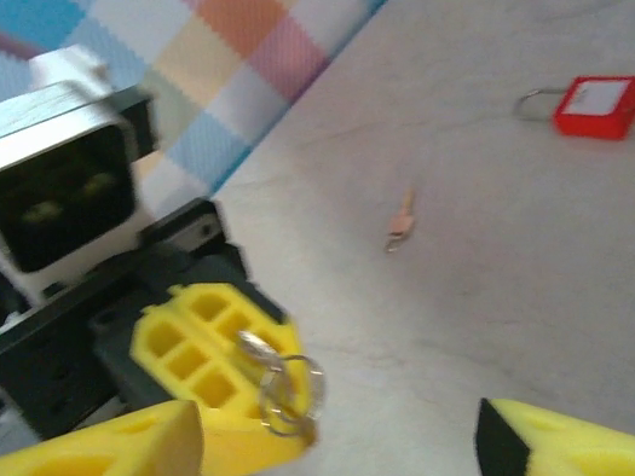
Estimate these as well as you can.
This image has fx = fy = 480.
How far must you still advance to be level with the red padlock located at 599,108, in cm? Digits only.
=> 25.0
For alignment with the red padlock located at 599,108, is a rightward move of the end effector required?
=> yes
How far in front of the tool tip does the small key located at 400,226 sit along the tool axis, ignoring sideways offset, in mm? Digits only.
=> 302
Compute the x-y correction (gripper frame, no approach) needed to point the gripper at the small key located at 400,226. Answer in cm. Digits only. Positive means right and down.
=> (+5.6, +9.1)
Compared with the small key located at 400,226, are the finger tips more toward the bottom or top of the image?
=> bottom
